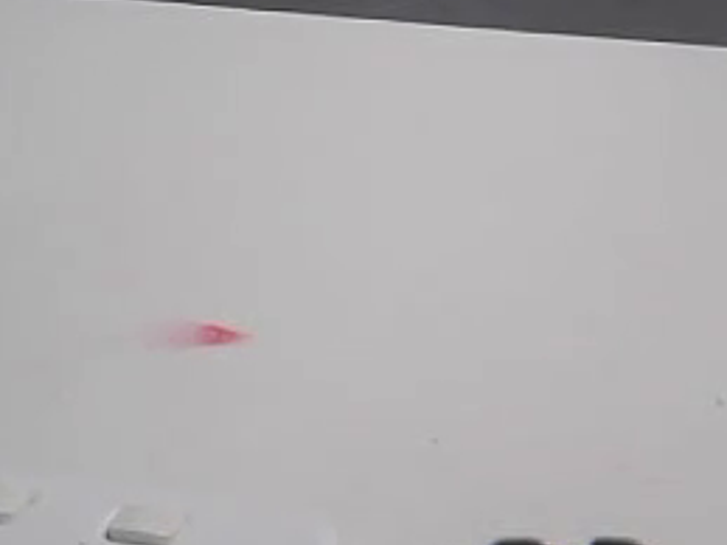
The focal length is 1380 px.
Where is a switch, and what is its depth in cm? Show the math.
Location: (141, 523)
Endpoints: (108, 526), (181, 526)
Span in the image = 181 - 108 = 73 px
Actual span ≈ 1.8 cm
Depth = focal length × actual span / span in the image = 1380 × 1.8 / 73 = 34.0 cm
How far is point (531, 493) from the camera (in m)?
0.407
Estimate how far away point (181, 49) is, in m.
0.681
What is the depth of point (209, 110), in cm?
62.3
